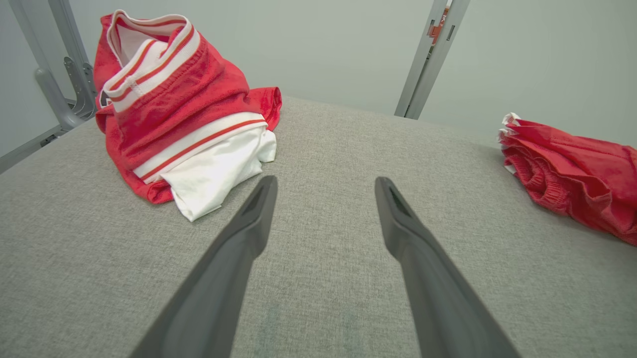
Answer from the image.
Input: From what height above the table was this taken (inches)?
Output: ~6.8 in
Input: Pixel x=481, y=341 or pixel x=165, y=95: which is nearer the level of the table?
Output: Pixel x=165, y=95
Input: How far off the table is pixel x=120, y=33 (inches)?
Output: ~4.1 in
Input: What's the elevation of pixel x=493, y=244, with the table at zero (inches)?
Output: ~0.0 in
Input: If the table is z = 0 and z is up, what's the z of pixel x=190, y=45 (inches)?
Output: ~4.3 in
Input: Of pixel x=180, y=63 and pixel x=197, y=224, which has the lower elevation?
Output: Pixel x=197, y=224
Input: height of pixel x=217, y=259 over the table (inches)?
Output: ~4.2 in
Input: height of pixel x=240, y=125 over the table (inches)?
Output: ~1.9 in
